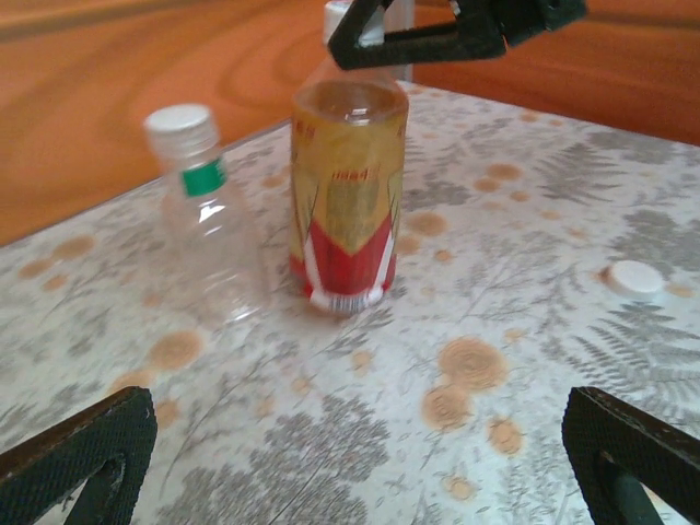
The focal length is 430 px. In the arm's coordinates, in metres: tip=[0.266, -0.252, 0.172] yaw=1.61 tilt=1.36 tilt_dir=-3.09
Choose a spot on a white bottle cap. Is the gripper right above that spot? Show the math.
White bottle cap: pixel (638, 281)
Going straight down, the gripper lands: below the picture
Error right in the picture ≈ 0.220 m
Error up in the picture ≈ 0.203 m
Picture right, in the arm's axes = (cos(yaw), sin(yaw)) = (cos(1.61), sin(1.61)) = (-0.039, 0.999)
Picture up, in the arm's axes = (-sin(yaw), cos(yaw)) = (-0.999, -0.039)
Move = error right × picture right + error up × picture up = 0.220 × (-0.039, 0.999) + 0.203 × (-0.999, -0.039) = (-0.211, 0.212) m
Target = tip + move = (0.266, -0.252) + (-0.211, 0.212) = (0.055, -0.040) m
Distance to move = √((-0.211)² + 0.212²) = 0.299 m
Lined up (within 0.02 m)? 0.299 ≥ 0.02, so no
